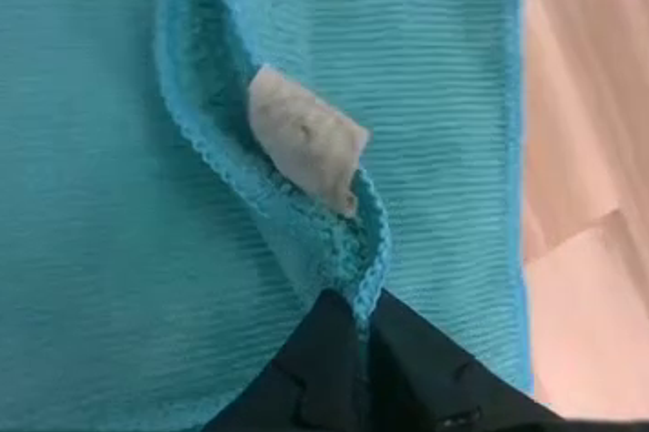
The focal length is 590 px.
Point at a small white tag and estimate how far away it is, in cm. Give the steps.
Pixel: (312, 139)
Endpoints: (283, 174), (330, 107)
Span in pixels = √((330 - 283)² + (174 - 107)²) = 82 px
True span ≈ 1.7 cm
Depth = focal length × true span / span in pixels = 590 × 1.7 / 82 = 12.2 cm
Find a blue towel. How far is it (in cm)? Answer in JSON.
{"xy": [53, 259], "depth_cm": 12.1}
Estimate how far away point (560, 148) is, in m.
0.16
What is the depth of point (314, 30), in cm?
13.6
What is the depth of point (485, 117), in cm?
14.5
